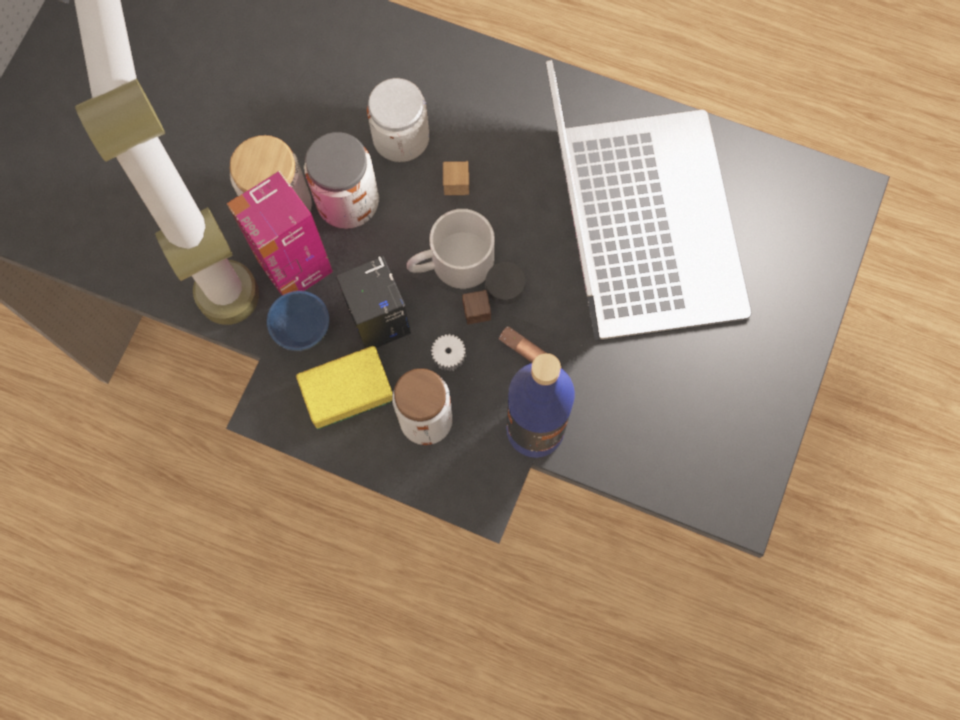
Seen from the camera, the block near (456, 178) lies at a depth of 1.58 metres.
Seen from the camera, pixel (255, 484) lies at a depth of 2.35 metres.
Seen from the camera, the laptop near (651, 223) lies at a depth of 1.58 metres.
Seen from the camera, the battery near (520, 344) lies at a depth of 1.52 metres.
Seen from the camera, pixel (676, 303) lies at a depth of 1.55 metres.
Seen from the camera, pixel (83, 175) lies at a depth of 1.62 metres.
